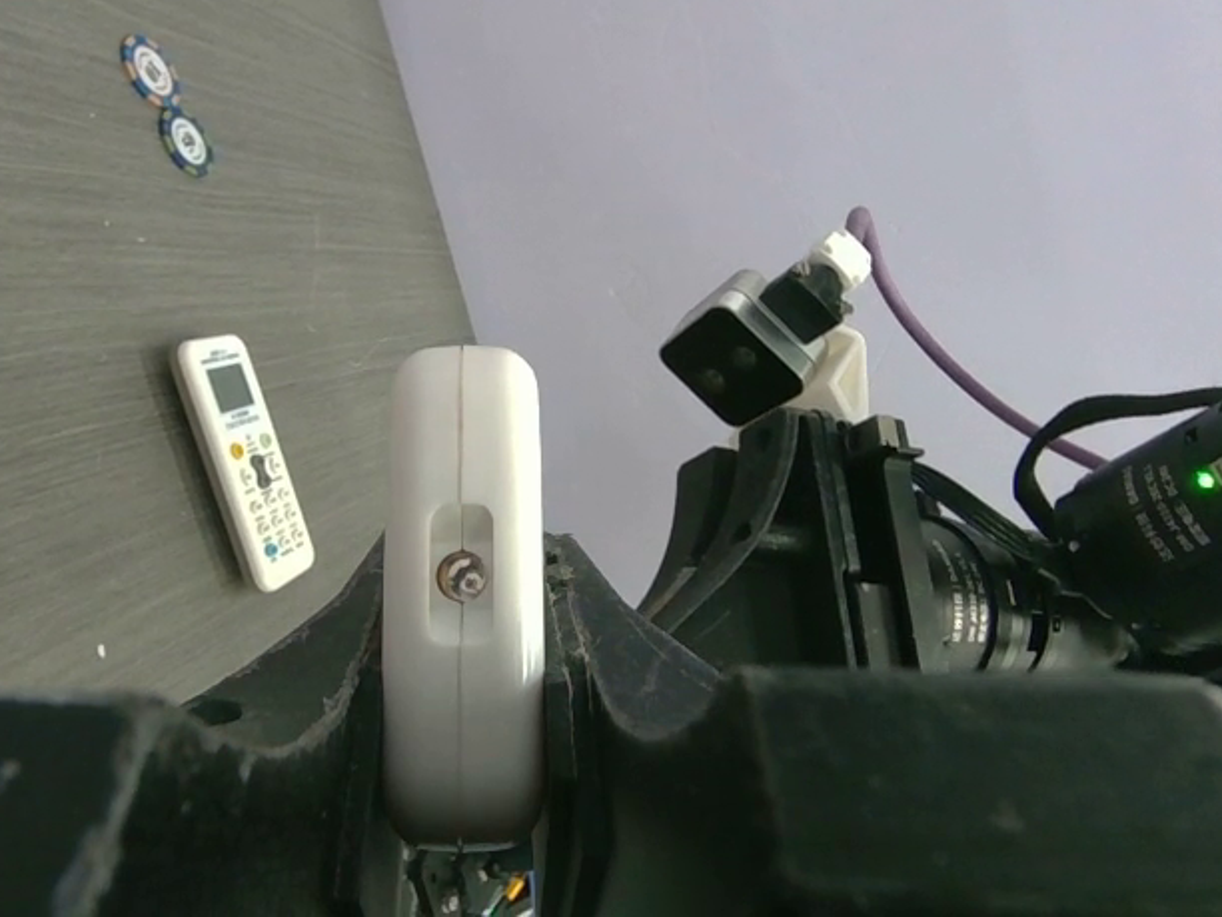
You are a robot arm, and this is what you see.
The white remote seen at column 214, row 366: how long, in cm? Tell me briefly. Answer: 13.0 centimeters.
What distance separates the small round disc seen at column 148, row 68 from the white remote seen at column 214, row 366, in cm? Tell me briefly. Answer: Roughly 18.1 centimeters in a straight line.
